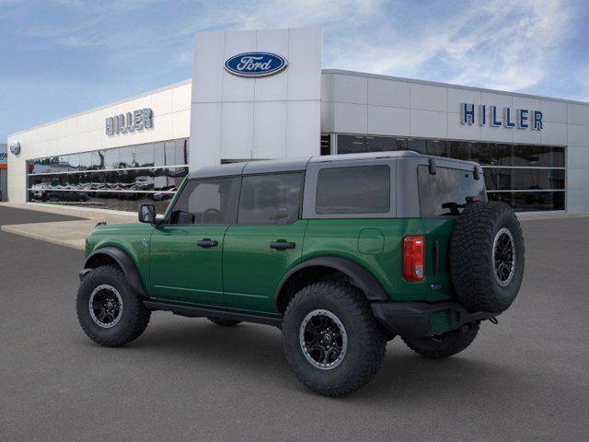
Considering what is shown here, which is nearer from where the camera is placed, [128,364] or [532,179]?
[128,364]

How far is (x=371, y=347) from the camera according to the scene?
450cm

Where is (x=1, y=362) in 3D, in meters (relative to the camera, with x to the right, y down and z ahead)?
(-2.67, 1.28, 5.61)

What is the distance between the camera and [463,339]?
566 cm

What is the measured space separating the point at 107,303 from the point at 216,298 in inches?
59.7

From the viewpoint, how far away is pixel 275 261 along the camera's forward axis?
5078mm

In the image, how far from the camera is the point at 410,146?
2728 cm

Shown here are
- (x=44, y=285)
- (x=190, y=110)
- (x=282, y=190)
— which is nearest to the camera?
(x=282, y=190)

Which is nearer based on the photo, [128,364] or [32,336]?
[128,364]

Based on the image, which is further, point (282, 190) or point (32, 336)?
point (32, 336)

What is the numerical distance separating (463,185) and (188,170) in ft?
67.8

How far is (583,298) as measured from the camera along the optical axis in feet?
28.7

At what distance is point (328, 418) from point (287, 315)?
3.05 feet

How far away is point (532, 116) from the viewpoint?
31.7 meters

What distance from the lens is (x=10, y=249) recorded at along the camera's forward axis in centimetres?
1623

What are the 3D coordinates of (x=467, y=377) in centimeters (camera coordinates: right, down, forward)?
(147, 132, 521)

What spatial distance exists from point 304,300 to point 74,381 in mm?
2019

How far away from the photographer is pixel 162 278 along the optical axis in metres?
5.93

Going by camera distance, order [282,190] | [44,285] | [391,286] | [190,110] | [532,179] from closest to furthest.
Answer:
1. [391,286]
2. [282,190]
3. [44,285]
4. [190,110]
5. [532,179]

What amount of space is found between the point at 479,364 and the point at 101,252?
152 inches

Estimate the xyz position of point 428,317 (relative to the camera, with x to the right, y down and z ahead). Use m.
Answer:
(0.96, 0.69, 4.42)

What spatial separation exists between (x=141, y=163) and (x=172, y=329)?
23240 mm

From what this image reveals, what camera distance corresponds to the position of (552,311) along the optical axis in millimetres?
7867
